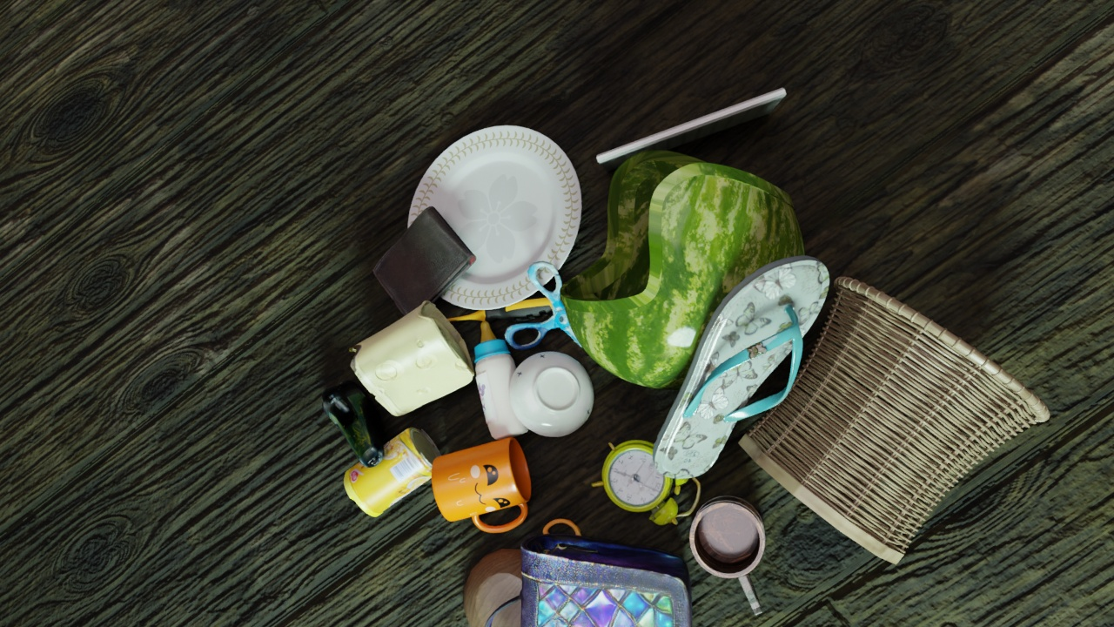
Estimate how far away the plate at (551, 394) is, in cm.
94.3
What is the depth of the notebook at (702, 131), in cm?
92.4
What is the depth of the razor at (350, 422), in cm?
97.6
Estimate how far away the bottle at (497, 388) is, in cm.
97.1
